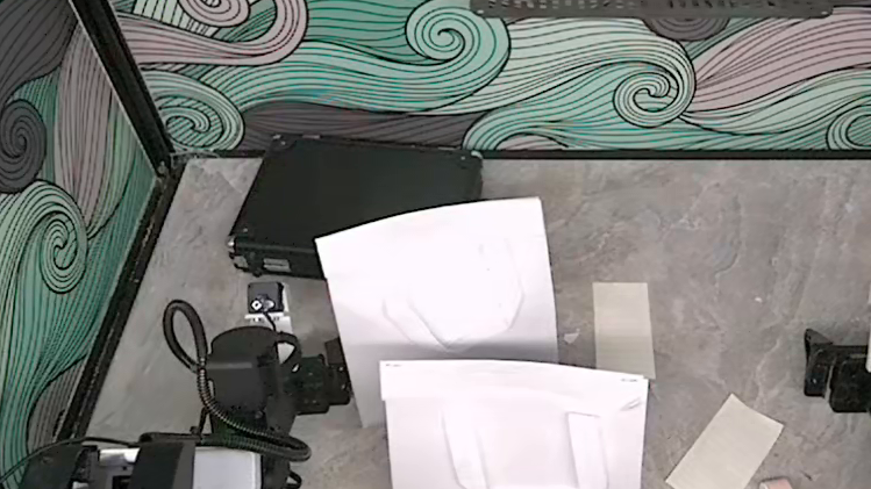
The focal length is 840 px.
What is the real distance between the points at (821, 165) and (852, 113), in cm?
8.9
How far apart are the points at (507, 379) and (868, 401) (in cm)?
37.3
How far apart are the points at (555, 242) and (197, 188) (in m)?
0.513
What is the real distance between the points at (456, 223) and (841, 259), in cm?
56.1
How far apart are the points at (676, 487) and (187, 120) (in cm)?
85.3
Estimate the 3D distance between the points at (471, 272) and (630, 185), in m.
0.411
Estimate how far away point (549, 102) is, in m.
1.209
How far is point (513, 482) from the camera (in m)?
0.774
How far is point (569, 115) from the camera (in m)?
1.223
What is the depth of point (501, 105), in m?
1.204
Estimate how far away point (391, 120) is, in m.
1.226
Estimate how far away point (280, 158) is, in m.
1.163
